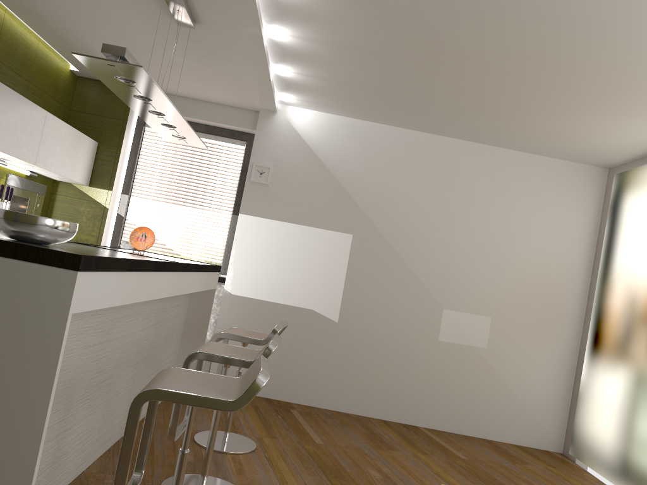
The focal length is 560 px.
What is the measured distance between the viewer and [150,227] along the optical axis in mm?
5577

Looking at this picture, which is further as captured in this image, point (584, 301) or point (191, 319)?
point (584, 301)

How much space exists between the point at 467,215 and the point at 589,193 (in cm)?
122

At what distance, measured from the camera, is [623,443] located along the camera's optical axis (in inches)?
171

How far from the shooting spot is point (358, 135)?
5.37 m

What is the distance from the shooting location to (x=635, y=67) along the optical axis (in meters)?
3.27

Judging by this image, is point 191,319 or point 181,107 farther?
point 181,107

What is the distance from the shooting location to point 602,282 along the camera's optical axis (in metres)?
5.11

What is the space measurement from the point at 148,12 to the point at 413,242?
3.02 m

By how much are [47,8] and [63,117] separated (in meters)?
1.61

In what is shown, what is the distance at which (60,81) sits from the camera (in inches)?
202

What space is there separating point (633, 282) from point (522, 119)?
64.2 inches

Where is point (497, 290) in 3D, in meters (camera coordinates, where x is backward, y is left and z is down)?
(-5.33, -1.66, 0.46)

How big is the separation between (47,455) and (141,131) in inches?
151

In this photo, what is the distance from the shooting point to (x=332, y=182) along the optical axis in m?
5.34

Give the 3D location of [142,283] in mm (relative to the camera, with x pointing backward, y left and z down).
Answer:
(-2564, 828, 189)

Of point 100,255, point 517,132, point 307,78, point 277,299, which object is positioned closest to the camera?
point 100,255

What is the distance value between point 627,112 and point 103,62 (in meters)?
3.44

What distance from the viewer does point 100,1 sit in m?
3.58

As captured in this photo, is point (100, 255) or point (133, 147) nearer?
point (100, 255)

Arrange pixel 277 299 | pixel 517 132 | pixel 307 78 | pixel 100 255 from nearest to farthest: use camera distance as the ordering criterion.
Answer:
1. pixel 100 255
2. pixel 307 78
3. pixel 517 132
4. pixel 277 299

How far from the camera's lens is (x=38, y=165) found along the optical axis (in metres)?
4.37

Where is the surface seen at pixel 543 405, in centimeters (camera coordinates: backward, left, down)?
(-529, -207, 154)
